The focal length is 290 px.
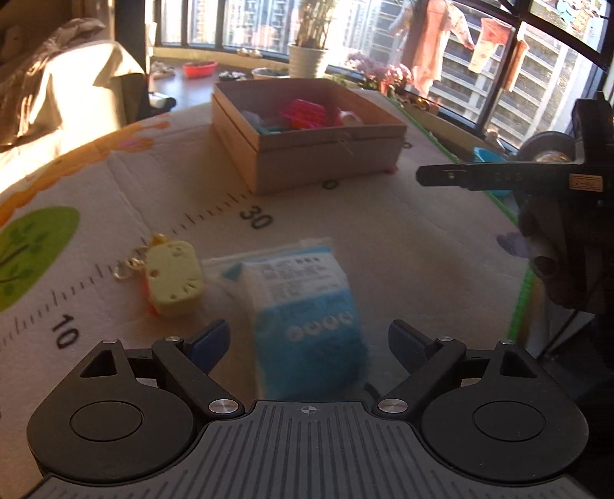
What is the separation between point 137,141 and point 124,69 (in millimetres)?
557

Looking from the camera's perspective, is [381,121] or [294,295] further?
[381,121]

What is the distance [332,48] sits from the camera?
1.75 metres

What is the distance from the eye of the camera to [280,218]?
0.27 m

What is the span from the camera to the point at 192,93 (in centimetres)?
190.0

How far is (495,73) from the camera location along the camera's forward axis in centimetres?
137.5

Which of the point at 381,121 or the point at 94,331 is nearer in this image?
the point at 94,331

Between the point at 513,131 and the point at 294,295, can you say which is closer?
the point at 294,295

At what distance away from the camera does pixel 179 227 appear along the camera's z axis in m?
0.24

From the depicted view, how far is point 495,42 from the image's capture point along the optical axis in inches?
48.73

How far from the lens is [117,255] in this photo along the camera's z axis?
21.2 cm

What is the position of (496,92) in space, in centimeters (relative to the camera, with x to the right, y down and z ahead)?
(131.1, -111.7, 143.5)

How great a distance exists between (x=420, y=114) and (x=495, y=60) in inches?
29.80

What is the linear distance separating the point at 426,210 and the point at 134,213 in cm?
32.1

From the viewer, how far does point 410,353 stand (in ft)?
0.37

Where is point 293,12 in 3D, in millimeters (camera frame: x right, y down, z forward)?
(-134, -2243, 1972)

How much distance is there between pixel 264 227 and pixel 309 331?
0.444 feet
